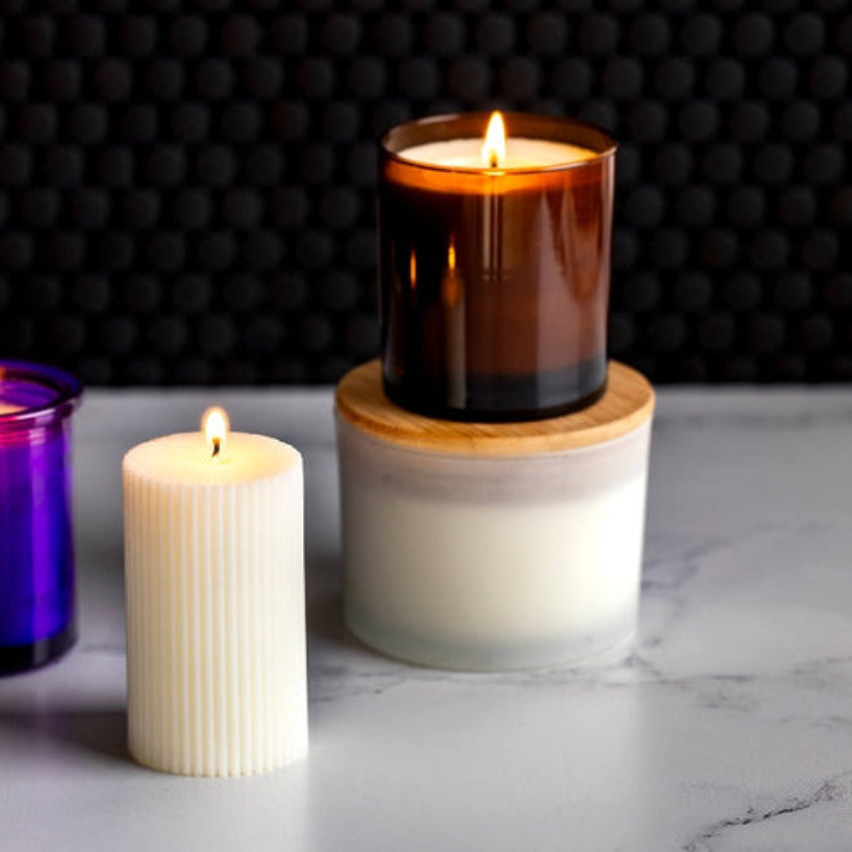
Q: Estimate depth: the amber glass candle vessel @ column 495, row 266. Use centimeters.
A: That's 108 centimeters.
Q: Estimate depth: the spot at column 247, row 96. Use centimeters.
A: That's 136 centimeters.
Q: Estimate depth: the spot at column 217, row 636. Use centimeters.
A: That's 104 centimeters.
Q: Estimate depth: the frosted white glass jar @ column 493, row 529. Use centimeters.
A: That's 109 centimeters.
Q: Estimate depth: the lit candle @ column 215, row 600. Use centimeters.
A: That's 103 centimeters.
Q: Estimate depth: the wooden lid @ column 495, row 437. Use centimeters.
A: That's 108 centimeters.
